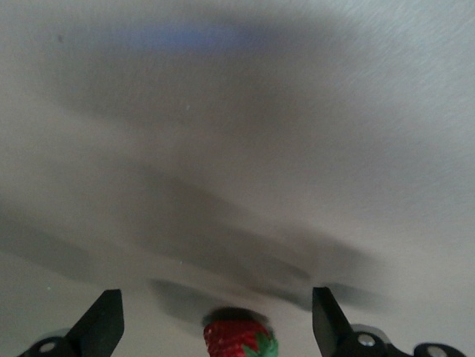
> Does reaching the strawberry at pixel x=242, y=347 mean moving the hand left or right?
Right.
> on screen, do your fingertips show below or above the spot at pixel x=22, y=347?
Above.
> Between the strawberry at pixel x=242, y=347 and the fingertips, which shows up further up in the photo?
The fingertips.
